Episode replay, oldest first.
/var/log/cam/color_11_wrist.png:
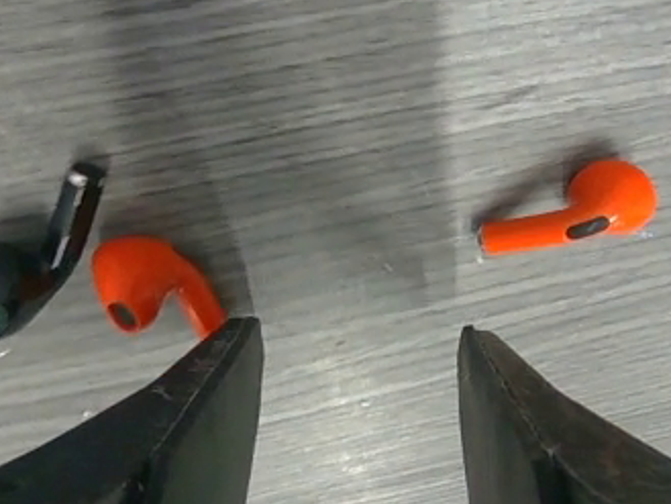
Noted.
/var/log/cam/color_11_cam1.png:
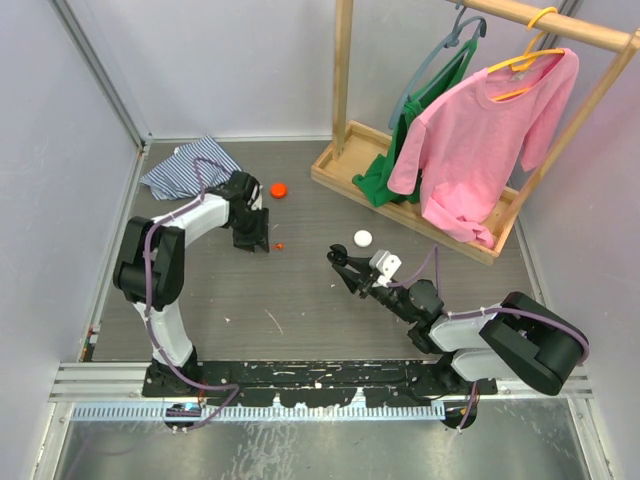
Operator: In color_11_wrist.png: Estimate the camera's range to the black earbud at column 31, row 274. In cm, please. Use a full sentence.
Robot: Relative to the camera, the black earbud at column 31, row 274 sits at a depth of 13.2 centimeters.
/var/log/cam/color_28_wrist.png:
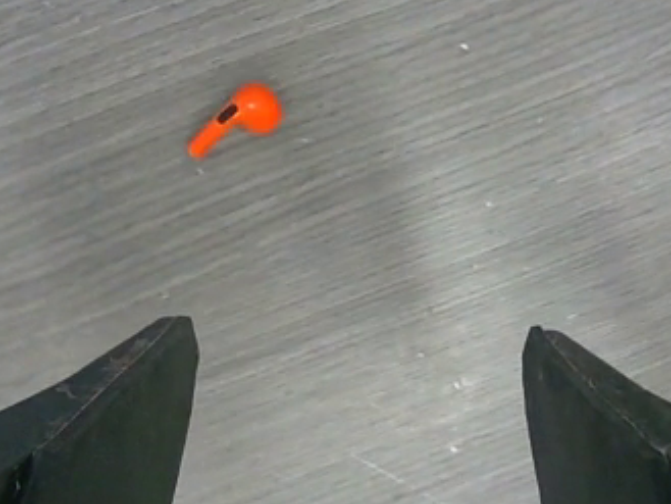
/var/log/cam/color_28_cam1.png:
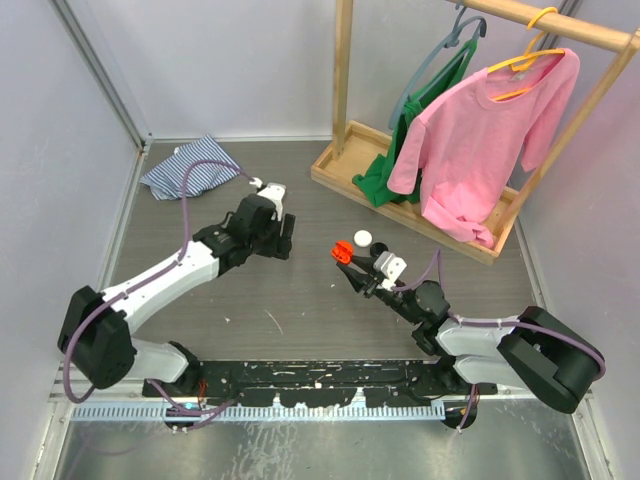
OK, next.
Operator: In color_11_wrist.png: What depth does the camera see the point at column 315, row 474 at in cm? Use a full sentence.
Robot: The distance from the camera to the point at column 315, row 474 is 18.7 centimeters.
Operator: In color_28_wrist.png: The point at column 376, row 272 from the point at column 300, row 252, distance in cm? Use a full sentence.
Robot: A straight line from the point at column 376, row 272 to the point at column 300, row 252 would be 2.6 centimeters long.
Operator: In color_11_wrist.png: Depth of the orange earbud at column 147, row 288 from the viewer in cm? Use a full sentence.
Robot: The distance between the lens and the orange earbud at column 147, row 288 is 13.2 centimeters.
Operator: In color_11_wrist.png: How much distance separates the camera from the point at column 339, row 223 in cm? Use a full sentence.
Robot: The camera is separated from the point at column 339, row 223 by 14.6 centimeters.
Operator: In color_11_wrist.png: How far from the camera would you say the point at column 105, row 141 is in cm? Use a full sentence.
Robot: The point at column 105, row 141 sits 12.9 centimeters from the camera.
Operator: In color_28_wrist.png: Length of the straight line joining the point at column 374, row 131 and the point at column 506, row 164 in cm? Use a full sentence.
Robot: A straight line from the point at column 374, row 131 to the point at column 506, row 164 would be 4.6 centimeters long.
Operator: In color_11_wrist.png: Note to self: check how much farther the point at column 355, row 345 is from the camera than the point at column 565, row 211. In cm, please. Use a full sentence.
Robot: Relative to the point at column 565, row 211, the point at column 355, row 345 is further back by 2.3 centimeters.
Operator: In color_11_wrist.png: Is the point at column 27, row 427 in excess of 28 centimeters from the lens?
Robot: nope
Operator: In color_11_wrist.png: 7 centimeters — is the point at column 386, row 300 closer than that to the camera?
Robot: nope
